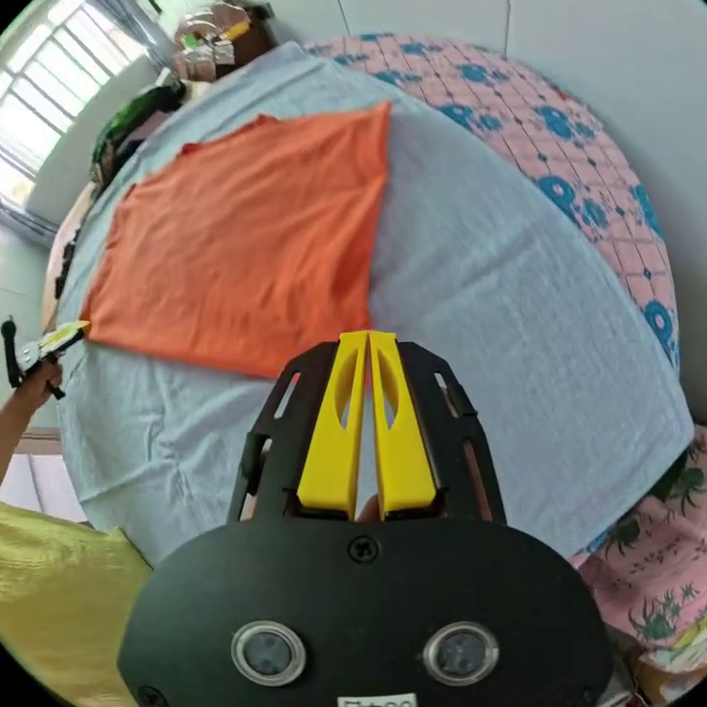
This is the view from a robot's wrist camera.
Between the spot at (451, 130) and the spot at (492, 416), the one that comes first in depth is the spot at (492, 416).
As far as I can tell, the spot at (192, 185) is 31.9 cm from the camera.
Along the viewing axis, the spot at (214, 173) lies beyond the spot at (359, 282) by 9.6 cm.
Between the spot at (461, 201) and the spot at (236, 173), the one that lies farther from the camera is the spot at (236, 173).
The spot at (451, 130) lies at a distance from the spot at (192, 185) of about 37.1 cm.
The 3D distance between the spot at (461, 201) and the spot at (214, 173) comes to 34.6 cm.
